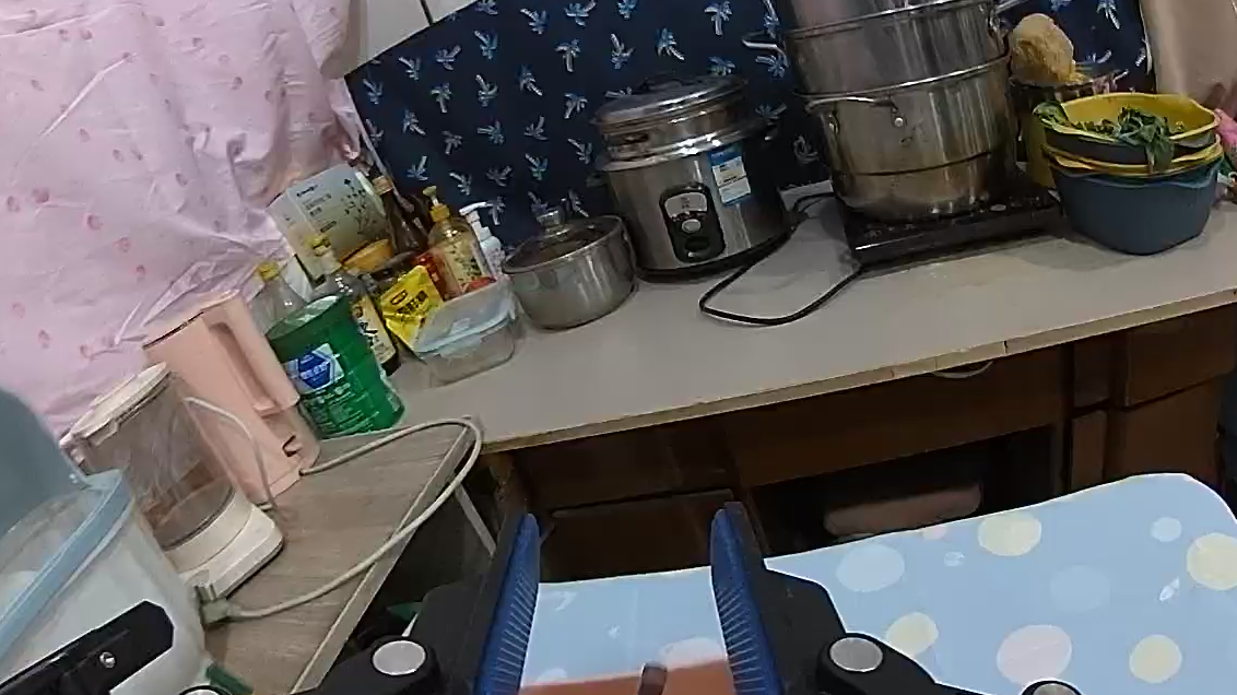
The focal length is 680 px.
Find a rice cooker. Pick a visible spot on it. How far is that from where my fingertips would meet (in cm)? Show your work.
Where the fingertips would meet: pixel (629, 549), depth ≈ 12.9 cm
Rice cooker: pixel (683, 148), depth ≈ 85.9 cm
Ahead = object depth - fingertip depth = 85.9 - 12.9 = 73.0 cm
Right of the fingertips ≈ 7.7 cm
Down from the fingertips ≈ -31.8 cm
Total distance = sqrt(ahead^2 + right^2 + down^2) = sqrt(73.0^2 + 7.7^2 + (-31.8)^2) = 80.0 cm
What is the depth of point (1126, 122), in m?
0.54
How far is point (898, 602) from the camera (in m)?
0.41
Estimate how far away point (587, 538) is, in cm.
94.2
